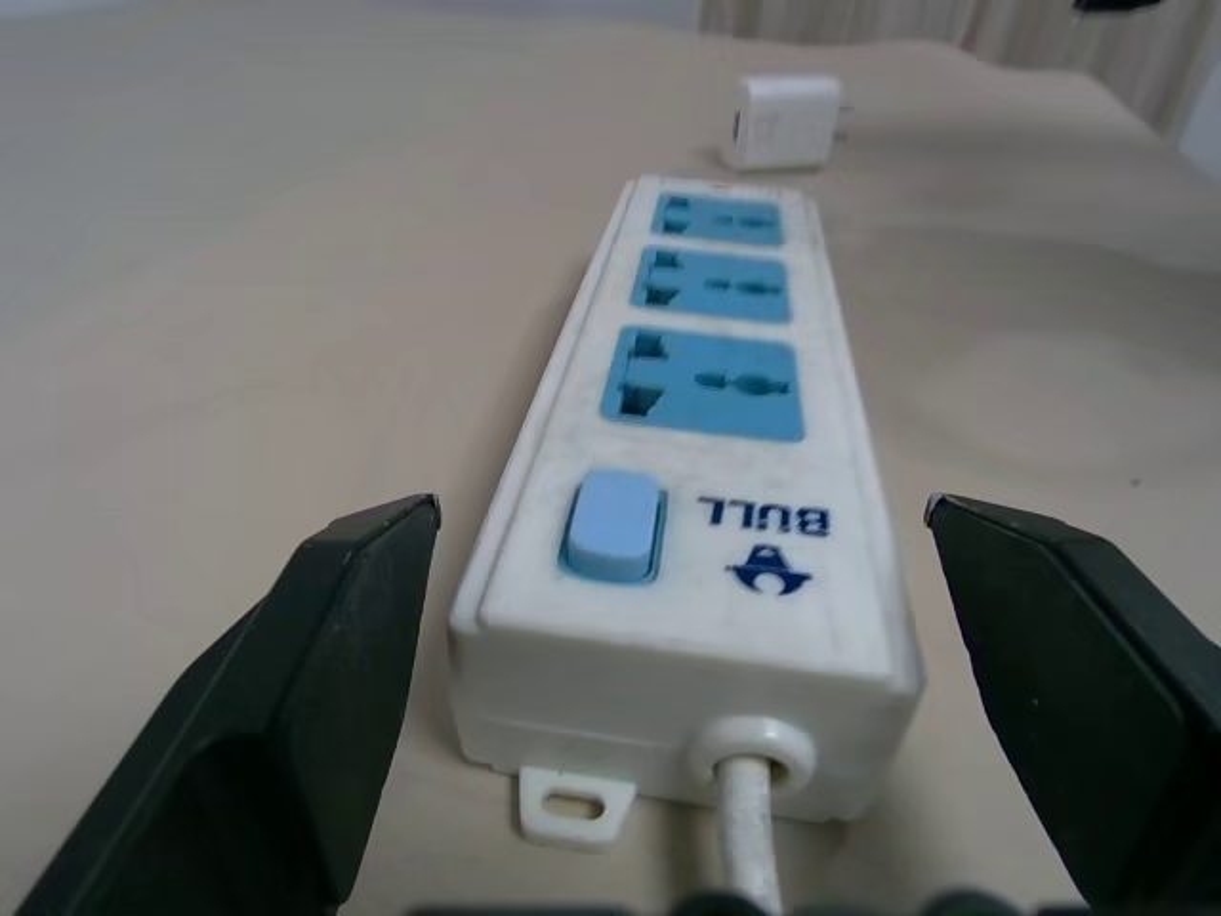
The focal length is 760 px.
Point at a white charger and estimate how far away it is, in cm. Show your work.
Position in the image: (786, 115)
Endpoints: (733, 122), (836, 122)
Span in the image = 836 - 733 = 103 px
Real span ≈ 4.4 cm
Distance = focal length · real span / span in the image = 760 · 4.4 / 103 = 32.5 cm
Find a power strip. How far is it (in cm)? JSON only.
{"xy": [680, 602], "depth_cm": 9.2}
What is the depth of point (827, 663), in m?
0.088
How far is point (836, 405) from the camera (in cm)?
13.2
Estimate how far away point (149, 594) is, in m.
0.130
